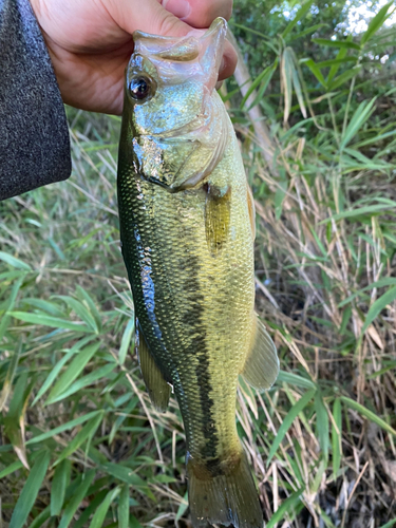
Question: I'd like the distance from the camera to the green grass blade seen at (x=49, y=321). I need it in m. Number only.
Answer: 0.501

